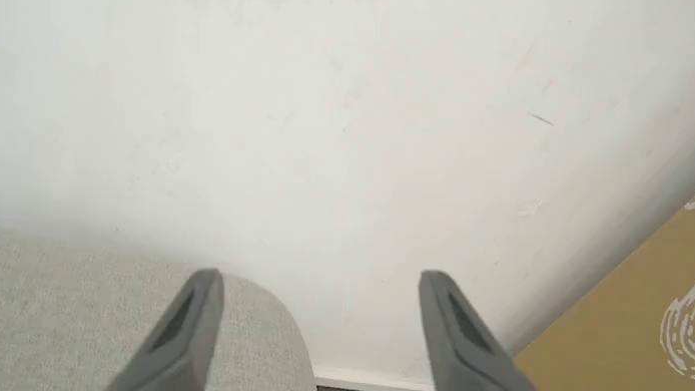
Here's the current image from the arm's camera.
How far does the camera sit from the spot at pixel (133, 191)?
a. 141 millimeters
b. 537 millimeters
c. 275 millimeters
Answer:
b.
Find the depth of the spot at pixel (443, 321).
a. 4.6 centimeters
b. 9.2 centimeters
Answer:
b.
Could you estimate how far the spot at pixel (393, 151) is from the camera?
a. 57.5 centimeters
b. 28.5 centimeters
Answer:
a.
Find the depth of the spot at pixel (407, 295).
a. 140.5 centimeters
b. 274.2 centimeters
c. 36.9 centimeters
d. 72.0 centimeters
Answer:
d.
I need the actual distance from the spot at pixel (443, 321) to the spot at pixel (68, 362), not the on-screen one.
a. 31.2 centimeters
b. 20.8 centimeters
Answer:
a.
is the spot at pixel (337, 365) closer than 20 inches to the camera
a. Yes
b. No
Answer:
b.
